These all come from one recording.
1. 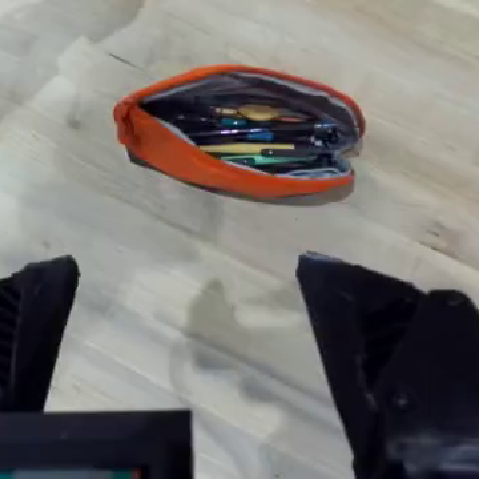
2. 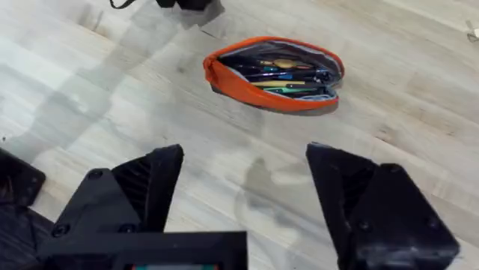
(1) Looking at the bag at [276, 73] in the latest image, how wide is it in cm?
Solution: 11.5
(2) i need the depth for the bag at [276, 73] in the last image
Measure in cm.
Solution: 45.4
